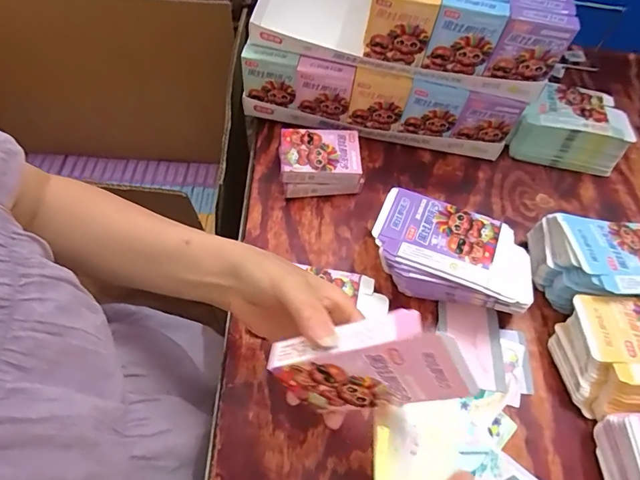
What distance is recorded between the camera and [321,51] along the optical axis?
0.49 m

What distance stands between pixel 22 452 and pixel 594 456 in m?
0.44

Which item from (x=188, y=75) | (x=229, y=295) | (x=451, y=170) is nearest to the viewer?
(x=229, y=295)

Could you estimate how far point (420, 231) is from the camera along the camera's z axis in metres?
0.45

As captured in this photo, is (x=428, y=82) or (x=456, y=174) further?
(x=456, y=174)

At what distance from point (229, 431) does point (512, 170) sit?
0.46 metres

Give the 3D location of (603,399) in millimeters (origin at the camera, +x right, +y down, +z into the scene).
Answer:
(259, 145, 398)

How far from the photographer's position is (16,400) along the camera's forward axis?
0.665ft

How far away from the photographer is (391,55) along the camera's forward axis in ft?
1.56

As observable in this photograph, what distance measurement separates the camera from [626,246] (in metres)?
0.45

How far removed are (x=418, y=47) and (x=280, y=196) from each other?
223mm

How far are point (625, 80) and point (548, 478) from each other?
0.62m

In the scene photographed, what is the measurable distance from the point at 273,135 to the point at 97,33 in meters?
0.50

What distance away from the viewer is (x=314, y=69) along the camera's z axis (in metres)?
0.50

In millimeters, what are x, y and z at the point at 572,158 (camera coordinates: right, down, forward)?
(326, -106, 564)

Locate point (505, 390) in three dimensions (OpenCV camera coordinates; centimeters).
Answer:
(17.7, 14.4, 41.7)

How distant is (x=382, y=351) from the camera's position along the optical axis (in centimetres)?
26.2

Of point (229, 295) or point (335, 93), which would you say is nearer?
point (229, 295)

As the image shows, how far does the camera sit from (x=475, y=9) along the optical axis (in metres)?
0.42

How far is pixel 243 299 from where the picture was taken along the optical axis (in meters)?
0.34

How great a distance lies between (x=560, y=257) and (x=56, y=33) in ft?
3.06

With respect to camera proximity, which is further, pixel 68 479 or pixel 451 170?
pixel 451 170

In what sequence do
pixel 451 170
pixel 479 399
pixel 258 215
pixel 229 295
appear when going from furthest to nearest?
pixel 451 170 → pixel 258 215 → pixel 479 399 → pixel 229 295
